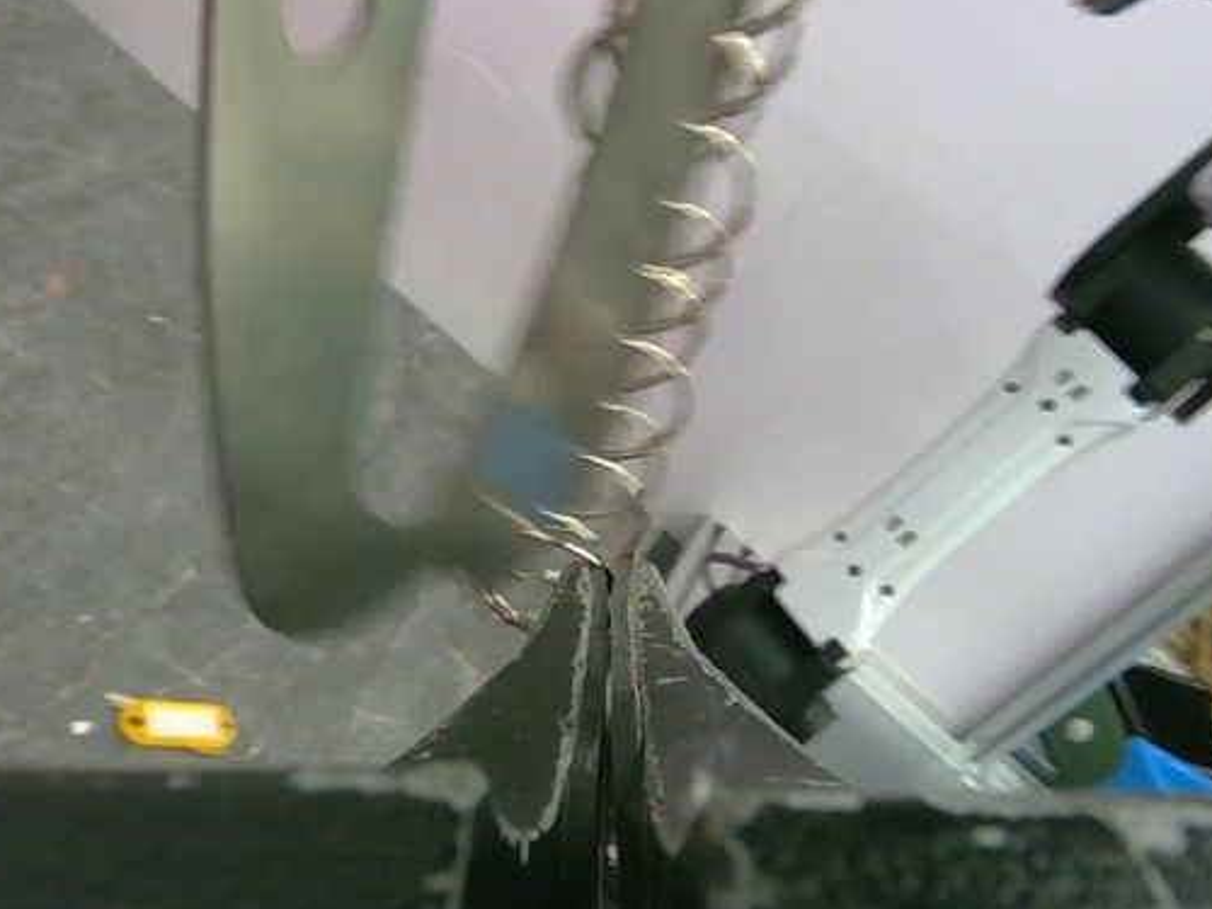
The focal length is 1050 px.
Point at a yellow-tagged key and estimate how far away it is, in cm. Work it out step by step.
Pixel: (190, 725)
Edge pixels: (117, 720), (236, 730)
Size in pixels = √((236 - 117)² + (730 - 720)²) = 119 px
Physical size ≈ 4.8 cm
Distance = focal length · physical size / size in pixels = 1050 · 4.8 / 119 = 42.4 cm
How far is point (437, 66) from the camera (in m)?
0.810
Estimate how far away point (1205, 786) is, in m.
0.808
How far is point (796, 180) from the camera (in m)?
0.763
